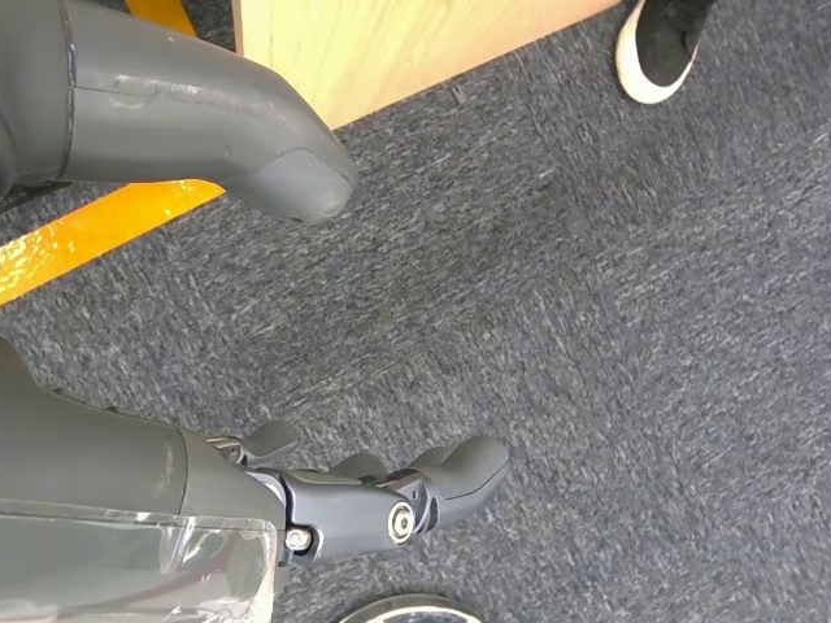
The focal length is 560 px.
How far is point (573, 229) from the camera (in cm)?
80.4
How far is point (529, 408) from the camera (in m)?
0.807
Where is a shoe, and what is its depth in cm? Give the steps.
Location: (662, 29)
Opposite edges: (620, 32), (694, 57)
Size in pixels = sqrt((694 - 620)^2 + (57 - 32)^2) = 78 px
True size: about 10.8 cm
Depth = focal length * true size / size in pixels = 560 * 10.8 / 78 = 77.5 cm
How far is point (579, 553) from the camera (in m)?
0.831
